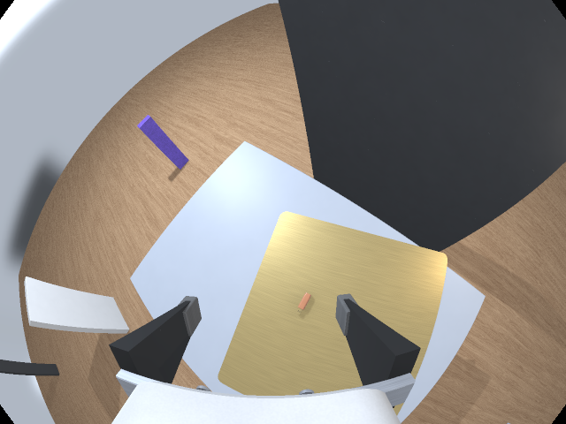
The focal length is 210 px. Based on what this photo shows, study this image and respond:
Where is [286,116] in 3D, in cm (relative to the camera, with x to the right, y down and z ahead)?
(2.3, -70.8, 146.4)

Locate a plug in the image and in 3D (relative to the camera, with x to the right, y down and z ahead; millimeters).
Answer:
[303, 303], at (39, 173, 376)

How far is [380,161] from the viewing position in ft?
2.208

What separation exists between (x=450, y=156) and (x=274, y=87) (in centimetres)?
164.2

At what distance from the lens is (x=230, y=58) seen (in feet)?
7.099

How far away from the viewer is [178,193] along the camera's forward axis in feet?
4.536

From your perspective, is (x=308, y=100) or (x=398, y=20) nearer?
(x=398, y=20)

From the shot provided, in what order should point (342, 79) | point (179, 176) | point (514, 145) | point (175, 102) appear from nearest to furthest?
point (514, 145) < point (342, 79) < point (179, 176) < point (175, 102)

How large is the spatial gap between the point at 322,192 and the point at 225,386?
1.610 feet

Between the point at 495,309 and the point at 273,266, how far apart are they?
1.286 meters

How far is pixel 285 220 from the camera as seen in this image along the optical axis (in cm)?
46.6

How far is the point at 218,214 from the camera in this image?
509 millimetres

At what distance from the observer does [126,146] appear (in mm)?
1892

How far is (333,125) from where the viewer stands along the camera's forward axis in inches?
27.41

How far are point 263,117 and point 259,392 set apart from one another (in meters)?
1.618

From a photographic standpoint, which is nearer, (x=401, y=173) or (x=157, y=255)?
(x=157, y=255)

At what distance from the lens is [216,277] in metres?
0.445

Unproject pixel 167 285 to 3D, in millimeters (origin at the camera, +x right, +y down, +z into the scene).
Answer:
(-290, 186, 460)
